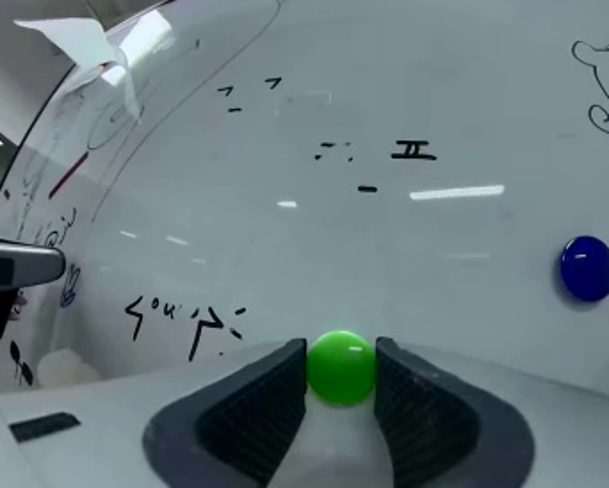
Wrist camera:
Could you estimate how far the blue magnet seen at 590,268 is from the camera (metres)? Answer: About 0.078 m from the camera.
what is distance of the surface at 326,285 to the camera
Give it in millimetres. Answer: Estimated at 126 mm.
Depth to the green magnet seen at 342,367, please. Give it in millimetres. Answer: Maybe 108 mm.
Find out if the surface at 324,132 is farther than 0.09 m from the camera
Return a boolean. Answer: True
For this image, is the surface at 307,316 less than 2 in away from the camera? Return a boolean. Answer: False
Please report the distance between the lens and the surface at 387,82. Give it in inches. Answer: 5.9 in from the camera.
